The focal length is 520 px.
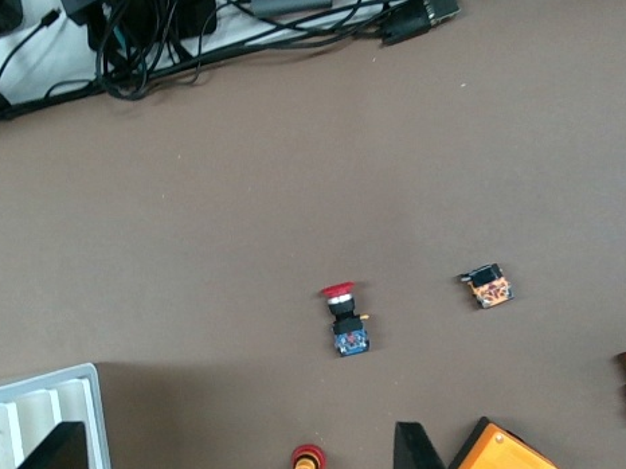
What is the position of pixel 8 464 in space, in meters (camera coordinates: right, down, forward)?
(-0.289, 0.218, 0.465)

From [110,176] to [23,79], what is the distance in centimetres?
18.3

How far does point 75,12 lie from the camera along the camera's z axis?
2.083ft

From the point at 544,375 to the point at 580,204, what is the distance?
0.621 ft

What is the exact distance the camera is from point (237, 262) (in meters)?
0.62

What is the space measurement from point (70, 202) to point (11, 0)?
0.27 metres

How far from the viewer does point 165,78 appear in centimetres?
64.7

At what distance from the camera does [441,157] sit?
0.60 metres

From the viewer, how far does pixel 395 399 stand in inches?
22.88

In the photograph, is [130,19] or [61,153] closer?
[130,19]

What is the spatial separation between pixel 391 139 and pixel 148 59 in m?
0.31

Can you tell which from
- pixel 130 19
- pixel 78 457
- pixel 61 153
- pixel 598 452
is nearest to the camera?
pixel 78 457

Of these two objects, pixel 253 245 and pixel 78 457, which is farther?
pixel 253 245

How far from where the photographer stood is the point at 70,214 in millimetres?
645

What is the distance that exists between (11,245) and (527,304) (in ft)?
2.07

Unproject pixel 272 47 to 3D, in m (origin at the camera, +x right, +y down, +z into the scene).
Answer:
(-0.050, -0.223, 0.633)

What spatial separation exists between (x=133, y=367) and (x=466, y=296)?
40.2 centimetres

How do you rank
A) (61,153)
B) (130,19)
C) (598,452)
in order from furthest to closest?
(61,153) > (130,19) > (598,452)

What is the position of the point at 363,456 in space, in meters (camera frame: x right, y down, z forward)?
(0.057, 0.251, 0.579)

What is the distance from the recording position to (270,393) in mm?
597

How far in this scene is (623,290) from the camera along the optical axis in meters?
0.57

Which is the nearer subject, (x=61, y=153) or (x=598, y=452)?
(x=598, y=452)

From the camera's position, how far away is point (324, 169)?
2.018 ft
